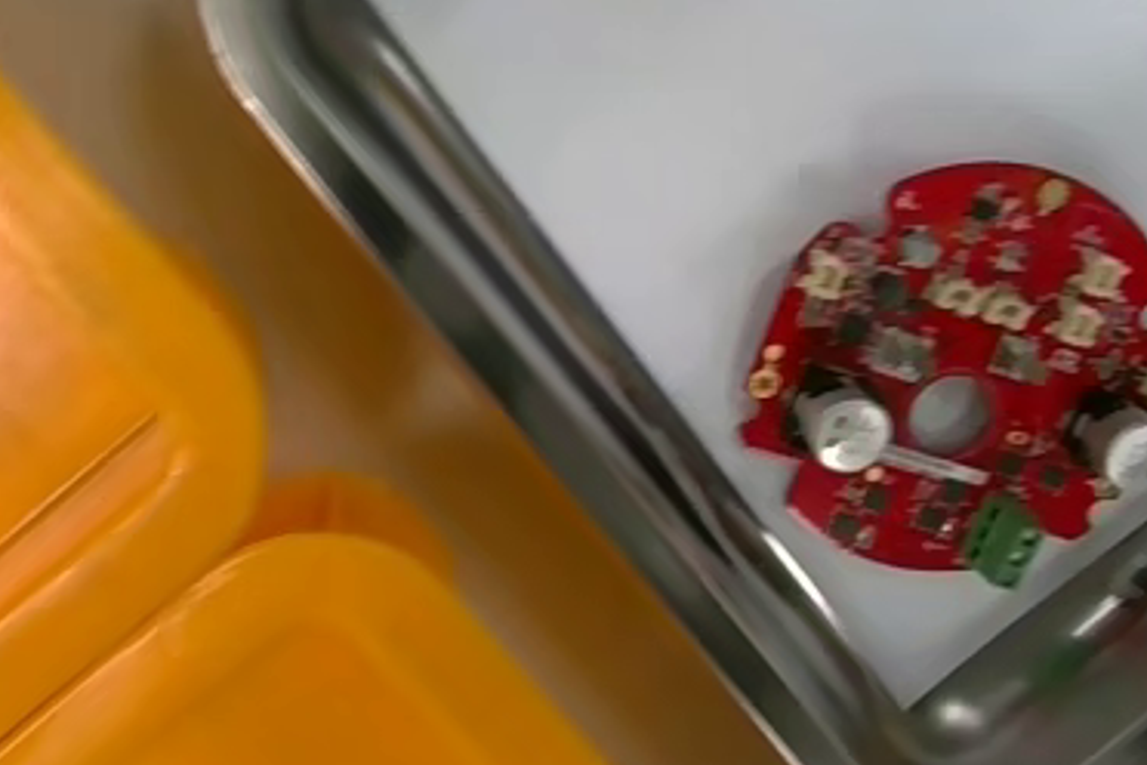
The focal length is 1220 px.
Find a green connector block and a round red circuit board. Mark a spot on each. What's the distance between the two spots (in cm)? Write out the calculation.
Green connector block: pixel (1000, 538), depth ≈ 26.0 cm
Round red circuit board: pixel (1043, 303), depth ≈ 24.9 cm
Gap across the image ≈ 5.0 cm
Depth gap = 26.0 − 24.9 = 1.1 cm
Total distance = √(gap across the image² + depth gap²) = √(5.0² + 1.1²) = 5.1 cm
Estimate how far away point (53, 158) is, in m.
0.172
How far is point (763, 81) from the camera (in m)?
0.247
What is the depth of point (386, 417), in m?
0.252
